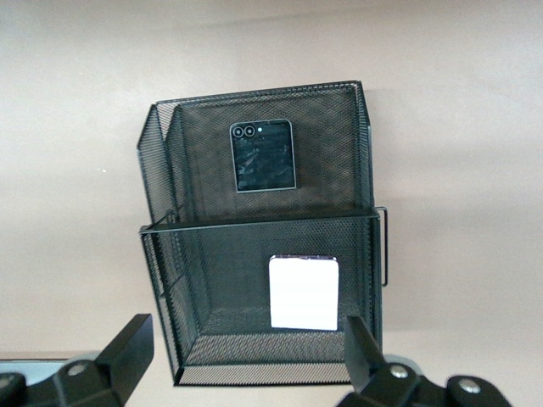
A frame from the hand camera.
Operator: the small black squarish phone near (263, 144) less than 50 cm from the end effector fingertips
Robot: yes
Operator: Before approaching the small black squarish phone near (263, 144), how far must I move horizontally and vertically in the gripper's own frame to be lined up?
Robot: right: 0.1 cm; up: 10.4 cm
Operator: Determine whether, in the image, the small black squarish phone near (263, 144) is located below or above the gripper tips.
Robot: above
